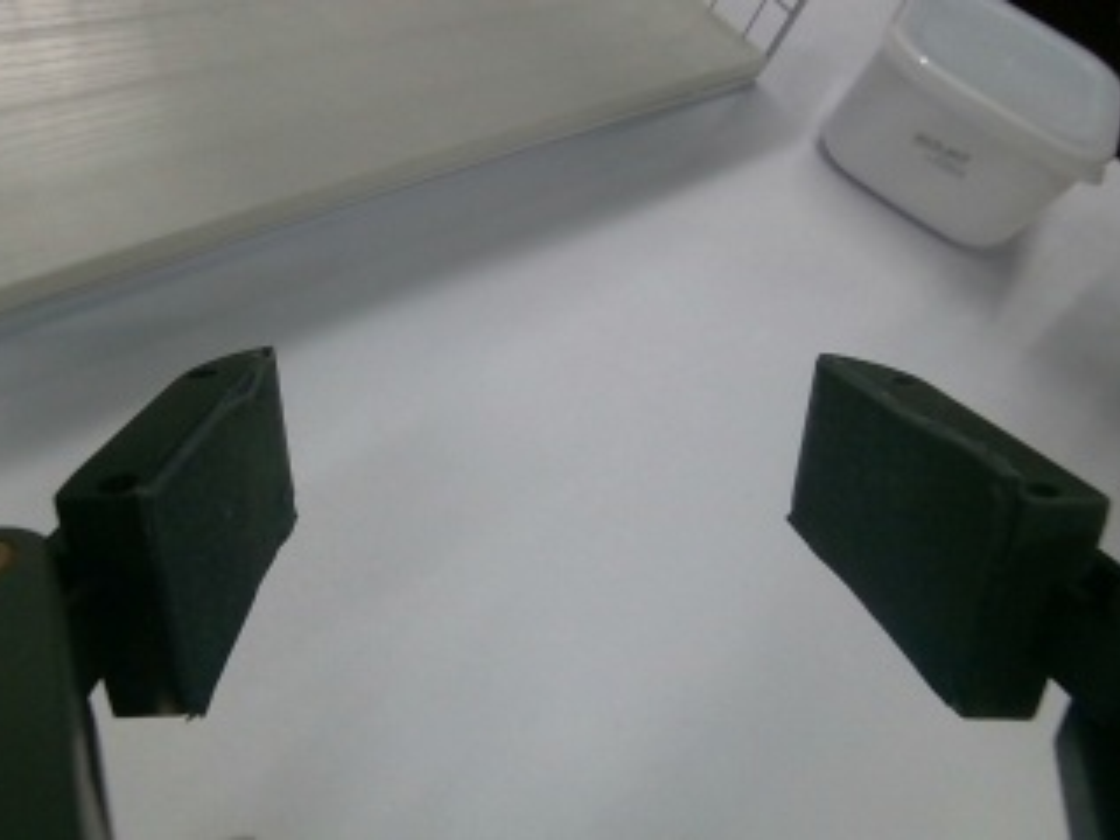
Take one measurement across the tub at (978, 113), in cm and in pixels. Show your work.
Actual span ≈ 10.5 cm
Opposite edges: (875, 57), (1076, 183)
Span in pixels = √((1076 - 875)² + (183 - 57)²) = 237 px
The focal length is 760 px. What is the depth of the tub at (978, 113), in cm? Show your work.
Distance from the camera = focal length · actual span / span in pixels = 760 · 10.5 / 237 = 33.7 cm
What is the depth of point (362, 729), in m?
0.18
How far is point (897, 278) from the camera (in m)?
0.35
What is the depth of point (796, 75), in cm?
42.7
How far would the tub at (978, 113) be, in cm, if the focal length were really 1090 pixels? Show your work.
Distance from the camera = focal length · actual span / span in pixels = 1090 · 10.5 / 237 = 48.3 cm
